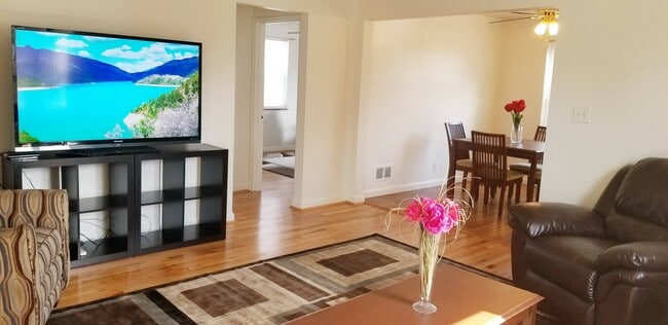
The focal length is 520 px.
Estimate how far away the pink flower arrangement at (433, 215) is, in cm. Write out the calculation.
Edge pixels: (404, 214), (462, 217)
True size ≈ 22.2 cm
Apparent size = √((462 − 404)² + (217 − 214)²) = 58 px
Distance = focal length × true size / apparent size = 520 × 22.2 / 58 = 199.0 cm
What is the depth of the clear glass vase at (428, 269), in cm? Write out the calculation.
Edge pixels: (429, 232), (424, 314)
True size ≈ 32.9 cm
Apparent size = √((429 − 424)² + (314 − 232)²) = 82 px
Distance = focal length × true size / apparent size = 520 × 32.9 / 82 = 208.6 cm
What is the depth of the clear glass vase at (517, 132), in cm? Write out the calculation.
Edge pixels: (520, 122), (518, 143)
True size ≈ 22.6 cm
Apparent size = √((520 − 518)² + (143 − 122)²) = 21 px
Distance = focal length × true size / apparent size = 520 × 22.6 / 21 = 559.6 cm
